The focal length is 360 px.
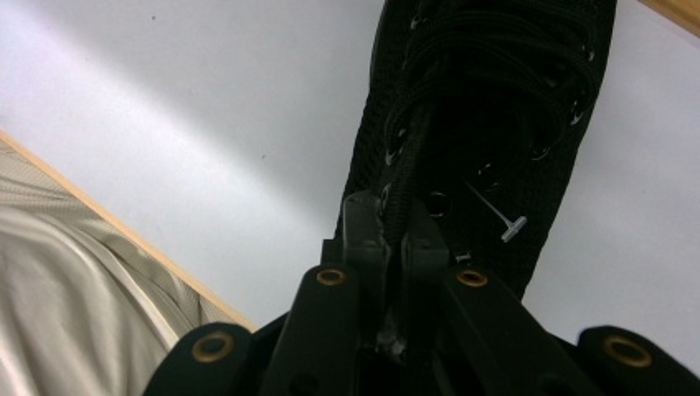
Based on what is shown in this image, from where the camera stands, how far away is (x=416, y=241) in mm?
82

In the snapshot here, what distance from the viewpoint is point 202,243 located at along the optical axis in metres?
0.20

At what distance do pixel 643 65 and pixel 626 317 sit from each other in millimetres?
127

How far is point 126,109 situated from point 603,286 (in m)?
0.28

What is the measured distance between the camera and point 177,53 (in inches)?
7.88

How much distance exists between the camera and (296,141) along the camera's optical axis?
0.641 ft

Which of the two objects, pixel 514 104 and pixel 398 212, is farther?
pixel 514 104

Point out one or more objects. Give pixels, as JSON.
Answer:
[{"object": "black laces", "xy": [496, 89]}, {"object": "small white plastic tag", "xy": [514, 228]}]

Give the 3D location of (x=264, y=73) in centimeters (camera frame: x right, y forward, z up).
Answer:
(-4.6, 19.5, 6.8)

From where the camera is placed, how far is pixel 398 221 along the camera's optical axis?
0.09 m

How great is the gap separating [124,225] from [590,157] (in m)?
0.26

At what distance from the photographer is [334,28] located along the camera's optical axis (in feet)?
0.62

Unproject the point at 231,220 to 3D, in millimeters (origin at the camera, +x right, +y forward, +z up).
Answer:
(-66, 202, -13)

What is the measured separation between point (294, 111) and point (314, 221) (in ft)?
0.20

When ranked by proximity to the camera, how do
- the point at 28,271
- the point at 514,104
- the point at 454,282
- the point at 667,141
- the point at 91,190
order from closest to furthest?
the point at 454,282 < the point at 514,104 < the point at 667,141 < the point at 91,190 < the point at 28,271

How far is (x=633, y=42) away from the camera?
0.17m

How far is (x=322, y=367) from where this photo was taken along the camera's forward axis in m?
0.05

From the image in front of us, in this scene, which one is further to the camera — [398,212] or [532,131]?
[532,131]
